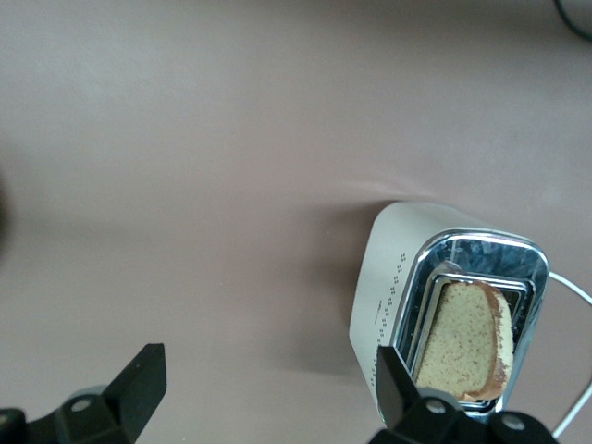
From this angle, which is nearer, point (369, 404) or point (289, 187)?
point (289, 187)

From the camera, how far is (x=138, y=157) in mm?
478

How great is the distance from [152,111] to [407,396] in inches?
18.29

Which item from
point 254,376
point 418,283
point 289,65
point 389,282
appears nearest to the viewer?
point 418,283

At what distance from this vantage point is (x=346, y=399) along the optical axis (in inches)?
23.55

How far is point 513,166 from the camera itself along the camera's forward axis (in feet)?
1.728

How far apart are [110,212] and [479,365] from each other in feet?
1.561

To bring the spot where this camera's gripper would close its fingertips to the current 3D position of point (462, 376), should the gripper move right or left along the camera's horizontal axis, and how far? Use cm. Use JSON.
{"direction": "right", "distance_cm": 16.0}

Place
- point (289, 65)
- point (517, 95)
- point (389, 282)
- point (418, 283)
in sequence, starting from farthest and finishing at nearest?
1. point (517, 95)
2. point (289, 65)
3. point (389, 282)
4. point (418, 283)

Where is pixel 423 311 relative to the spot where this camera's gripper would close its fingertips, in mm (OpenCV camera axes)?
(140, 31, 206)

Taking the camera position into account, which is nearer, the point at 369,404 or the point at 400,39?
the point at 400,39

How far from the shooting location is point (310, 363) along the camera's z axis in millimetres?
575

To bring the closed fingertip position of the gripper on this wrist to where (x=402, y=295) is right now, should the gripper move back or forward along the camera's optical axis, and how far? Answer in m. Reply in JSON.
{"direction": "forward", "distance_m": 0.211}

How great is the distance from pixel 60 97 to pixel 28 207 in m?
0.156

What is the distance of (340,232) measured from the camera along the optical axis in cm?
52.8

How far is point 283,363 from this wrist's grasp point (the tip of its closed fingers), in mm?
440

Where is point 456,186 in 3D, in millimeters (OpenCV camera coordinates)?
(233, -55, 526)

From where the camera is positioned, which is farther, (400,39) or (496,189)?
(496,189)

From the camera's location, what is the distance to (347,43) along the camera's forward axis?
467 mm

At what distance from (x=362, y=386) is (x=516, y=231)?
35.0cm

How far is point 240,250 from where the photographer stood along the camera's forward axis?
0.520 meters

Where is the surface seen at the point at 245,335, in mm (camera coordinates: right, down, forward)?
(-82, 173, 553)

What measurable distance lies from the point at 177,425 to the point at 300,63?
1.935ft

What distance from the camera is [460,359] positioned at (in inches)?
12.95

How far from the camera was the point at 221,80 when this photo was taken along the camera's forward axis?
46.4 centimetres

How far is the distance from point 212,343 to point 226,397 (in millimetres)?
101

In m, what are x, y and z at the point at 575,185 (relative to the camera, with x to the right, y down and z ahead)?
(0.424, -0.059, 0.541)
